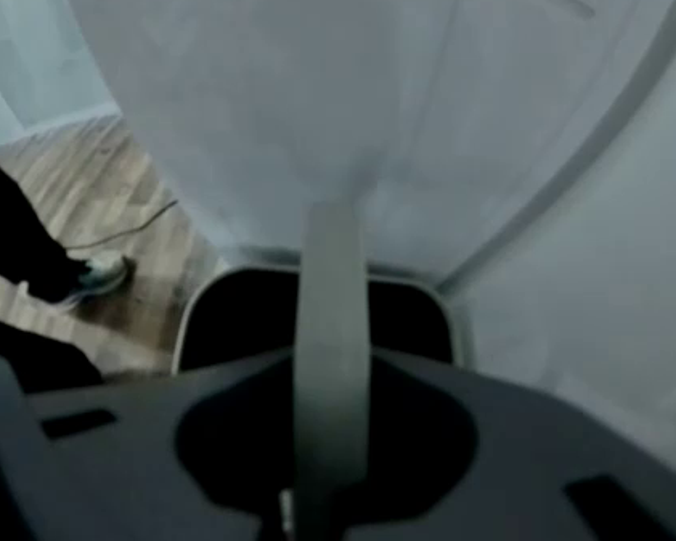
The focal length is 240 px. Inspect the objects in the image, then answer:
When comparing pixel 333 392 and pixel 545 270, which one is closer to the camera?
pixel 333 392

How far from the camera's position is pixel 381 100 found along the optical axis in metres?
0.091

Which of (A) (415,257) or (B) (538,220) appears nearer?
(B) (538,220)

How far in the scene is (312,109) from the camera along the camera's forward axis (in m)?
0.098

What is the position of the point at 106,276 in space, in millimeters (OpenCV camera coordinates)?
(-571, 40, 464)

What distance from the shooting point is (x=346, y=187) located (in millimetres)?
147

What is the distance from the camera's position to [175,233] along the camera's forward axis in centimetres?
57.3

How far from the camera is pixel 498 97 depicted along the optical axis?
79 millimetres

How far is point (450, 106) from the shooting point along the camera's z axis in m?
0.089

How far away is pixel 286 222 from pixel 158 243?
1.892 feet

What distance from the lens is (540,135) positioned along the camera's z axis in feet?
0.302

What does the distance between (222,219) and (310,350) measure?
0.160 m

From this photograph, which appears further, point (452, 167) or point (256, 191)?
point (256, 191)

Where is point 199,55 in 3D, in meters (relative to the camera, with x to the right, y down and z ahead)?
(-0.062, -0.094, 0.072)

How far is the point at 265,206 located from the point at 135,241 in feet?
2.098

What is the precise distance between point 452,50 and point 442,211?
107mm

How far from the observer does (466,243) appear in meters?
0.196

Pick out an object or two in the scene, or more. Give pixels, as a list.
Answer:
- handle (329, 336)
- dark round-cornered container (233, 312)
